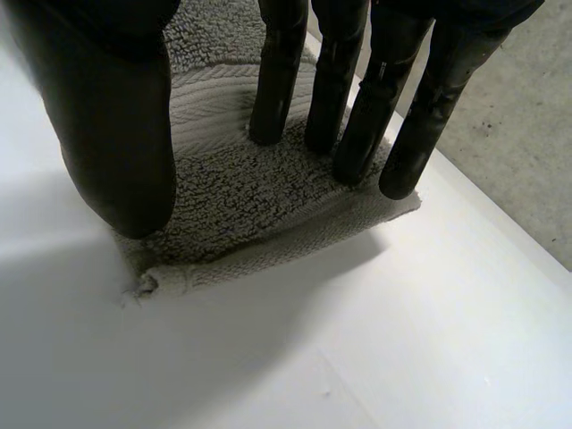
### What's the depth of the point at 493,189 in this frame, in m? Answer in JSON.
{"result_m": 0.555}

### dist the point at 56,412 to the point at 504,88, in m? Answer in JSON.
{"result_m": 0.639}

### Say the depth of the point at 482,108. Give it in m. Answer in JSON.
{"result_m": 0.549}

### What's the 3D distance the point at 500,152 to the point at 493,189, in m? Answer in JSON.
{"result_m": 0.059}

